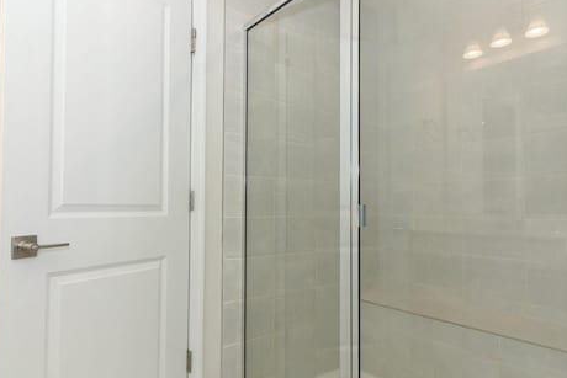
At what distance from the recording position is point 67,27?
1.37 m

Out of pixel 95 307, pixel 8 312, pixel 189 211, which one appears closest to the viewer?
pixel 8 312

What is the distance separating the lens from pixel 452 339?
1.63 m

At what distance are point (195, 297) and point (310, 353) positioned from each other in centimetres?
57

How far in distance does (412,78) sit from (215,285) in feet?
4.20

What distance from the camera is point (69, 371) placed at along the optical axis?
133 centimetres

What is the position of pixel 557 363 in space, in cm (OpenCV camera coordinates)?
(93, 60, 132)

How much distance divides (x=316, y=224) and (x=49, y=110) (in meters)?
1.10

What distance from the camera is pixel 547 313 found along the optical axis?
1.34 m

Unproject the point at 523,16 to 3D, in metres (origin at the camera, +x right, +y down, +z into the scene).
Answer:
(0.83, -0.59, 1.36)

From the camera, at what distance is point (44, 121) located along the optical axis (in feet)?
4.29

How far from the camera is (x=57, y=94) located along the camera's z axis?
134cm

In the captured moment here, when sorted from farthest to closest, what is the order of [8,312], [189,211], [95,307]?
[189,211] → [95,307] → [8,312]

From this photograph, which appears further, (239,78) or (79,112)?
(239,78)

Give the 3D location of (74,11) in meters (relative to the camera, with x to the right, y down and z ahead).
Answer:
(-0.73, -0.62, 1.39)

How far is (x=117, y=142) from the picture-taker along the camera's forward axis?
151 cm

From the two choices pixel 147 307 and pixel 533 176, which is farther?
pixel 147 307

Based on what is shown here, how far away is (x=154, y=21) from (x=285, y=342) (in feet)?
5.03

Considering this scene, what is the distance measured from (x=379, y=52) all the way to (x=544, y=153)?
733 mm

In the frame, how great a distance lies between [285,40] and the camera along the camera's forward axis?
189cm

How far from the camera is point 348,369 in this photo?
150 cm

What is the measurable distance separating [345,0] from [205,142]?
85cm

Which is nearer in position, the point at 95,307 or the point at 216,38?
the point at 95,307
